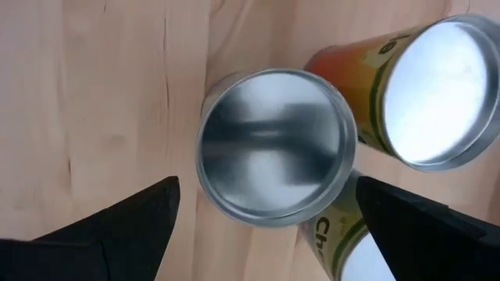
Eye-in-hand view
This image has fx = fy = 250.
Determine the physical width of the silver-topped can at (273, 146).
Approximately 0.066 metres.
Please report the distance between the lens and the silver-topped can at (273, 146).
I'd estimate 0.103 metres.
